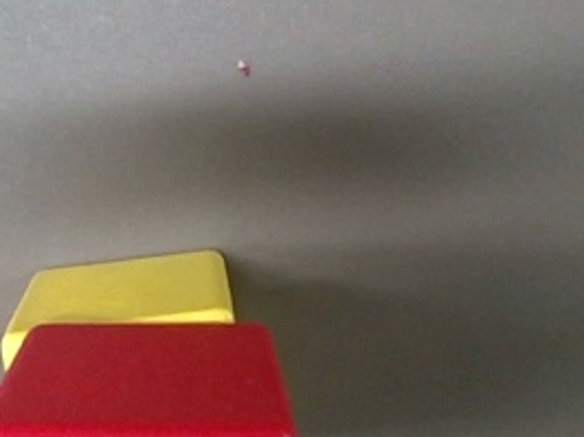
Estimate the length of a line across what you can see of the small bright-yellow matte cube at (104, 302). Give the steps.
Actual span ≈ 5.2 cm
Edge pixels: (7, 323), (228, 276)
Span in pixels = sqrt((228 - 7)^2 + (323 - 276)^2) = 226 px
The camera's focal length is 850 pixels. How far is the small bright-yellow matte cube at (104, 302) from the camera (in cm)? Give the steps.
Distance = focal length * actual span / span in pixels = 850 * 5.2 / 226 = 19.6 cm
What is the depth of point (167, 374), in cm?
15.3
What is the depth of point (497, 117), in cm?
21.4
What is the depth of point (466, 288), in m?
0.224
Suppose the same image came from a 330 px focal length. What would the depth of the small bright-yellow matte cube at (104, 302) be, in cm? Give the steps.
Distance = focal length * actual span / span in pixels = 330 * 5.2 / 226 = 7.6 cm
